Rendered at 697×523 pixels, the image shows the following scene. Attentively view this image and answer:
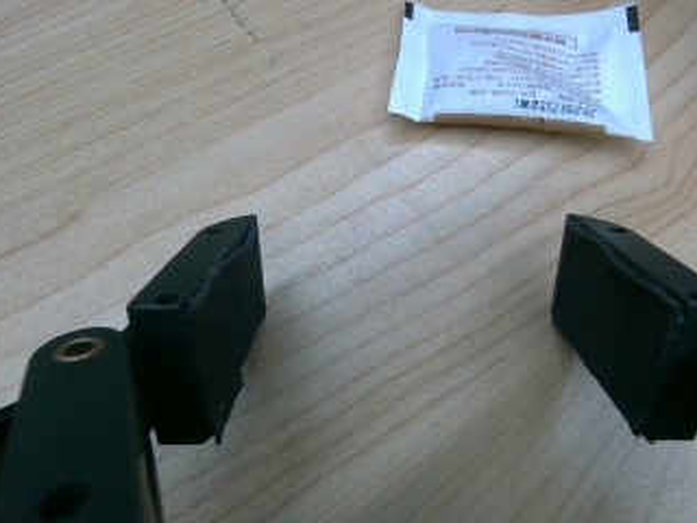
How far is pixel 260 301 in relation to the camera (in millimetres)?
98

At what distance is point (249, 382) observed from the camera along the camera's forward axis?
98 millimetres

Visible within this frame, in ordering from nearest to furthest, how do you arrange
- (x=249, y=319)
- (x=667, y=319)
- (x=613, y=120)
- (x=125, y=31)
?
(x=667, y=319) → (x=249, y=319) → (x=613, y=120) → (x=125, y=31)

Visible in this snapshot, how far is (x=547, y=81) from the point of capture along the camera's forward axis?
121 mm

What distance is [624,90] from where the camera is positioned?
0.396 feet

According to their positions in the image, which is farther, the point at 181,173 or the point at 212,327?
the point at 181,173

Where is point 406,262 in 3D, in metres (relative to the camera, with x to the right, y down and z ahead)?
(0.013, 0.000, 0.108)

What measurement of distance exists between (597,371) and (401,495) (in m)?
0.042

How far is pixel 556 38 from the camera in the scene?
131 millimetres

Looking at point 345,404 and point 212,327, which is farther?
point 345,404

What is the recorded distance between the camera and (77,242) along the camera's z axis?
0.113 m

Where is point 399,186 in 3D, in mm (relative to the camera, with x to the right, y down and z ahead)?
(13, -19, 117)

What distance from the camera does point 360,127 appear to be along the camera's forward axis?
0.413 feet

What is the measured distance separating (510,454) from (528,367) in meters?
0.018

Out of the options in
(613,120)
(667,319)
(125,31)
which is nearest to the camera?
(667,319)

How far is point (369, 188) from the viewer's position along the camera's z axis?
11.7 cm

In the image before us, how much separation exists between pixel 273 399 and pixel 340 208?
47 millimetres

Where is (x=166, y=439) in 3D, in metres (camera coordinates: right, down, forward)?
(-0.027, 0.027, 0.072)

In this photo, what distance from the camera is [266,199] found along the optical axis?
117 mm

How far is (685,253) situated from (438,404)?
70 mm

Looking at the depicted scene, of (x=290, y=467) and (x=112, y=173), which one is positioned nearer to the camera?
(x=290, y=467)

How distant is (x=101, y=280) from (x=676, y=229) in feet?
0.445

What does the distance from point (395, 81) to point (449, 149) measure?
0.079 feet
